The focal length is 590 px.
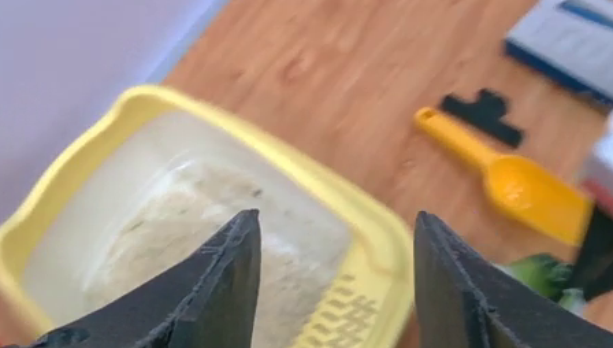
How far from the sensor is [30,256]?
23.74 inches

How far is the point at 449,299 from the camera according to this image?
102mm

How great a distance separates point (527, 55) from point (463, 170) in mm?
153

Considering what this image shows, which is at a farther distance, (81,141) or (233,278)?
(81,141)

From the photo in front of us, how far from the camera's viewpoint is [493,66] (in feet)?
2.219

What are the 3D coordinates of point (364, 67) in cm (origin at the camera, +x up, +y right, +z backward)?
(13.0, 7.2, -71.6)

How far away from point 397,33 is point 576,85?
0.224 metres

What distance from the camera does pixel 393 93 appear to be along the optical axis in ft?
2.268

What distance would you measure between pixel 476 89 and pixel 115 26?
1.438ft

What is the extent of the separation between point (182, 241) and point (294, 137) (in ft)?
0.565

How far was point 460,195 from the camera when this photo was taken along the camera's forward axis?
617mm

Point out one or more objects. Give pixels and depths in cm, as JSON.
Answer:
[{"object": "yellow scoop", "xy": [511, 178], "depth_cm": 58.4}, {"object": "black clip", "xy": [483, 110], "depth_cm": 64.7}, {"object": "box", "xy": [45, 210], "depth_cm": 59.0}]

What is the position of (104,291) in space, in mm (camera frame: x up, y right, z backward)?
(-126, -217, -656)

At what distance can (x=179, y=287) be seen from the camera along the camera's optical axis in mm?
96

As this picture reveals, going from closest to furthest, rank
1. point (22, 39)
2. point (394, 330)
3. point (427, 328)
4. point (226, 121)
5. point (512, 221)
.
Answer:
1. point (427, 328)
2. point (394, 330)
3. point (226, 121)
4. point (512, 221)
5. point (22, 39)

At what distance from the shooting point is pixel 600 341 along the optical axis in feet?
0.246

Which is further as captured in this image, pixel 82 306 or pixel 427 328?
pixel 82 306

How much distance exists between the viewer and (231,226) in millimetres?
131
